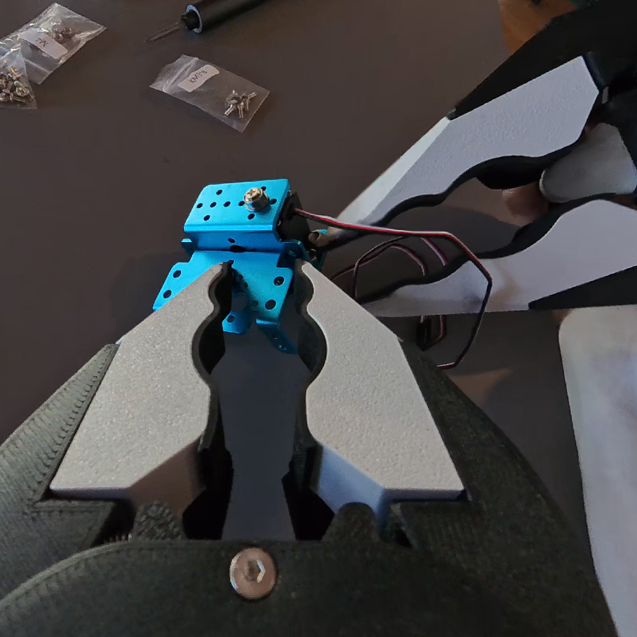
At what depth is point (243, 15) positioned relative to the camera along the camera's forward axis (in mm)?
262

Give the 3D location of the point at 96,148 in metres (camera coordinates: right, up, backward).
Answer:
(-0.123, 0.094, -0.193)

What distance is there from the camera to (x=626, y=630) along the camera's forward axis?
0.568 ft

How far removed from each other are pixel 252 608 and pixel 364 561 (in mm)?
15

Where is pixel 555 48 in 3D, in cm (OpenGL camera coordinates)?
(7.4, 8.8, -13.4)

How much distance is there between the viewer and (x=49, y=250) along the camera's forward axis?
167 millimetres

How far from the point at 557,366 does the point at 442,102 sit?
0.615 ft

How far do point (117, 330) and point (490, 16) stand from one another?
385mm

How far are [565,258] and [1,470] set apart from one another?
166 millimetres

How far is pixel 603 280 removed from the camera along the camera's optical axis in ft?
0.471

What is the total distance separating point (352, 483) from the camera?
6.9 centimetres

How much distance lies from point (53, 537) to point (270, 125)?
0.233 meters

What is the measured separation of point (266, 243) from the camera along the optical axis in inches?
5.79

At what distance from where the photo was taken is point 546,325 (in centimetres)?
22.9

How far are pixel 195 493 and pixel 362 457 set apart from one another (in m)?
0.033

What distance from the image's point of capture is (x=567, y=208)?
0.464ft

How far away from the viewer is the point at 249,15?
0.263m

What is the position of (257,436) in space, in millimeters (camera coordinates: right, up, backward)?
(-28, -50, -166)
